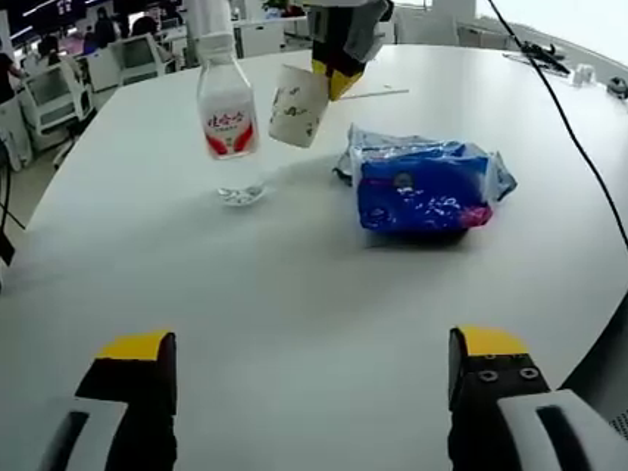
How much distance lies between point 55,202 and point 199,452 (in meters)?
0.417

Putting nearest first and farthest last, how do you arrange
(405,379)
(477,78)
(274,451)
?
1. (274,451)
2. (405,379)
3. (477,78)

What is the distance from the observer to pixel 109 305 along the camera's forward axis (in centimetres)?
22.8

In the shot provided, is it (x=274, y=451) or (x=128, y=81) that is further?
(x=128, y=81)

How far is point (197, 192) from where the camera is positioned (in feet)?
1.149

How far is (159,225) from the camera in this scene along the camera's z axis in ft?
1.006

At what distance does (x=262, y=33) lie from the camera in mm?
2726

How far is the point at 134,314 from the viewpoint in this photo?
0.737ft

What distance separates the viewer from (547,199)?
0.312 meters

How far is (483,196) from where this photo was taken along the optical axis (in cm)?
26.2

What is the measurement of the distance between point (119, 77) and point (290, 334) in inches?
110.32

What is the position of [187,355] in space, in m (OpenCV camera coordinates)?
(-0.091, 0.089, 0.201)

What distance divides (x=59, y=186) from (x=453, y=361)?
0.564 meters

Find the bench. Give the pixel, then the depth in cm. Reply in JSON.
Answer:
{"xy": [274, 333], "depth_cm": 21.7}

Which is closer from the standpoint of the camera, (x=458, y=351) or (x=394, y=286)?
(x=458, y=351)

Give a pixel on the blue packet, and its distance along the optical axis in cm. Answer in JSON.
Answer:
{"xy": [424, 186], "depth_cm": 27.9}

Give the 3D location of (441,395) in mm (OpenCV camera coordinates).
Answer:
(82, 107, 172)

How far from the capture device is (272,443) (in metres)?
0.157

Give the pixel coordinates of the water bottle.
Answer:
(227, 131)

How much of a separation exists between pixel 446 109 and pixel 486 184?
335 mm

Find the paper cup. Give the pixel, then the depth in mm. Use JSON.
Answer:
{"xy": [297, 108], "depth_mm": 297}
